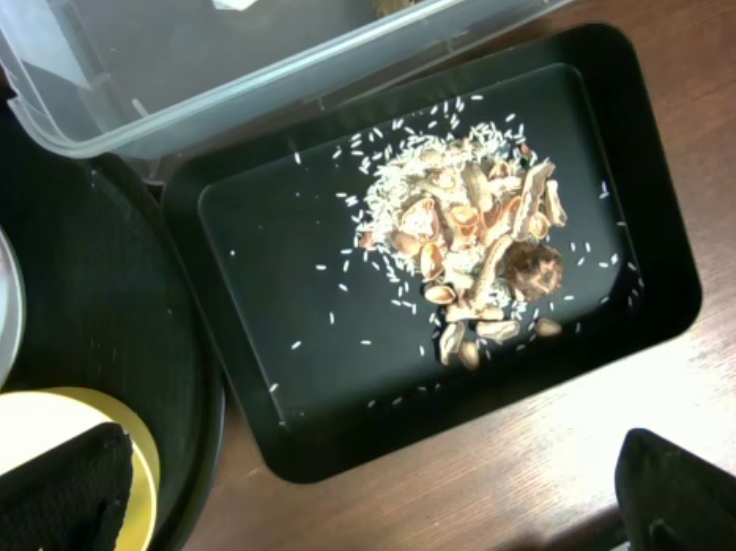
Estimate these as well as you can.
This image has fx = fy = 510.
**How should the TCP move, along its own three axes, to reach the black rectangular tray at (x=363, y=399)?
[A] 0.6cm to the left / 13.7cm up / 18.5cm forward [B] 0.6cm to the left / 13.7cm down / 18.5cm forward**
B

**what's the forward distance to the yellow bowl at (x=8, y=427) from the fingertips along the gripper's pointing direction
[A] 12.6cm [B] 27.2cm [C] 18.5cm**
A

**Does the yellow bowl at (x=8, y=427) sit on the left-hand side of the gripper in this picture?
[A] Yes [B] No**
A

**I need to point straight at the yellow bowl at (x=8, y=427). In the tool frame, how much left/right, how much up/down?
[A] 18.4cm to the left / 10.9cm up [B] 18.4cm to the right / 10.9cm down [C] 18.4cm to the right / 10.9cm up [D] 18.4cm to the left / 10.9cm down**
D

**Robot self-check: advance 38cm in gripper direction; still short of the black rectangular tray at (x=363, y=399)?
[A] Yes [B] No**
B

